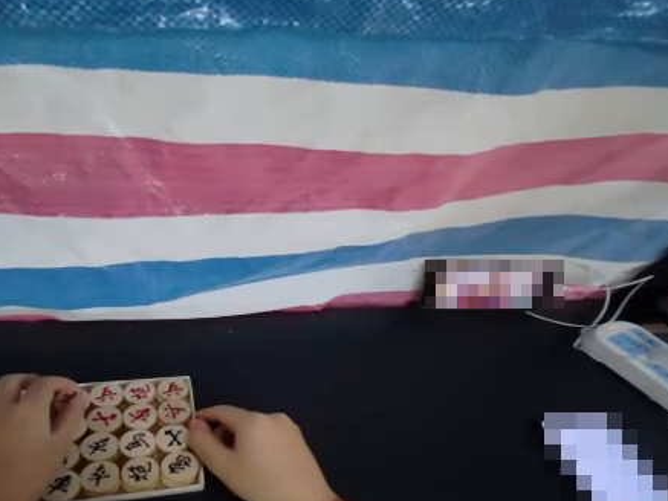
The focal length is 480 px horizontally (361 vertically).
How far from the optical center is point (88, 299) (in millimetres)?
376

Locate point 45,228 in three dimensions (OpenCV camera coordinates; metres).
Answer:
(-0.205, -0.022, 0.317)

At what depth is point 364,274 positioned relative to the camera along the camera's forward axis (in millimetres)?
552

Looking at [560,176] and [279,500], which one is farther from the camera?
[560,176]

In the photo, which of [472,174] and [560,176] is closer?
[472,174]

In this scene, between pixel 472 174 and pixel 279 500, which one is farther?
pixel 472 174

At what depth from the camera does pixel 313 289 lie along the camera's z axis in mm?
523

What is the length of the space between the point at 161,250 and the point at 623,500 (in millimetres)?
492

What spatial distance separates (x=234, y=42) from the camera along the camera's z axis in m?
0.247

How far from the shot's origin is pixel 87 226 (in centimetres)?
32.6

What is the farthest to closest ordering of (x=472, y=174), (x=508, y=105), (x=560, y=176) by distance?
1. (x=560, y=176)
2. (x=472, y=174)
3. (x=508, y=105)

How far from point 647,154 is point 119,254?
0.470 metres

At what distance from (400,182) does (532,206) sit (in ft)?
0.612

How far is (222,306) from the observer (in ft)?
1.505

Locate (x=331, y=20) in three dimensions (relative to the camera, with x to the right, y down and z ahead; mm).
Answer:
(-4, -143, 244)

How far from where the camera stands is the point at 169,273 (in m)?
0.387

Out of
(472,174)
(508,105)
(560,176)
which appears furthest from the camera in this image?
(560,176)

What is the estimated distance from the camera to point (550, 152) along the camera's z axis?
42.3cm

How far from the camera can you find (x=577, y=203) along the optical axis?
52.0cm

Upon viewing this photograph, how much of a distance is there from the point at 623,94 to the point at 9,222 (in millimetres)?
440

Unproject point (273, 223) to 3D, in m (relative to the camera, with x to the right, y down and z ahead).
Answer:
(-0.049, -0.028, 0.380)

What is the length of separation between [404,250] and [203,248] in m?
0.210

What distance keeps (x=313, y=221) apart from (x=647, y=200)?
1.169 feet
